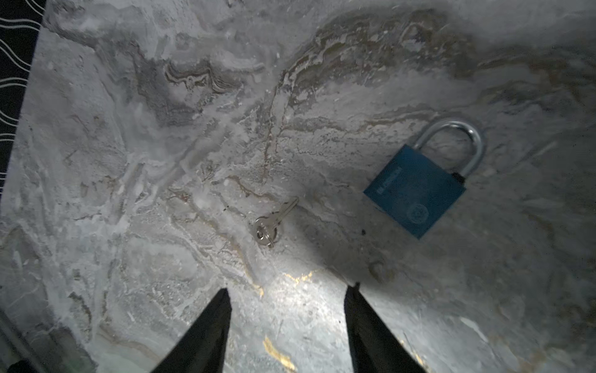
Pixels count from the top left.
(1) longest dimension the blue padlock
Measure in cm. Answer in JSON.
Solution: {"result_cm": 6.6}
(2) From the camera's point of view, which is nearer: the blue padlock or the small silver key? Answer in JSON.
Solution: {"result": "blue padlock"}
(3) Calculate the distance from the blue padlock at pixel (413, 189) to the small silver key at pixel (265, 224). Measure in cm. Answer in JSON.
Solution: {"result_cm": 9.7}
